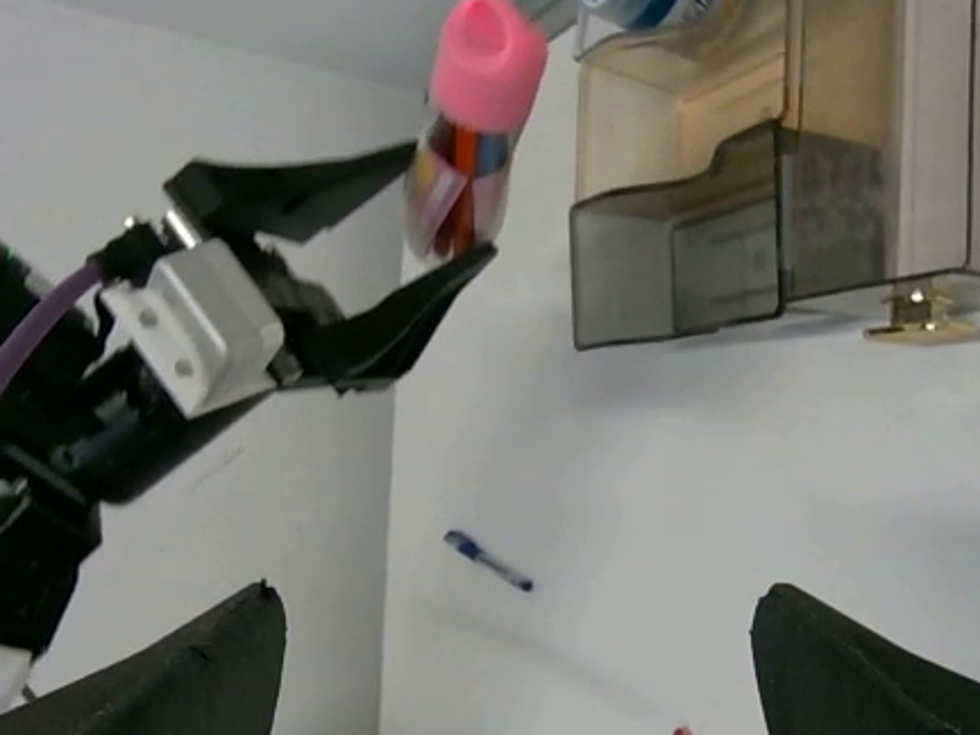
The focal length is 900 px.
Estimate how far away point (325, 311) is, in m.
0.388
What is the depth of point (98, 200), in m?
0.851
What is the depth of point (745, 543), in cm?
46.0
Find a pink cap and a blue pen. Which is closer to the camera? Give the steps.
Pink cap: pixel (491, 46), depth ≈ 33.1 cm
Blue pen: pixel (461, 541), depth ≈ 75.5 cm
Compare the depths: 33.1 < 75.5
Closer to the camera: pink cap
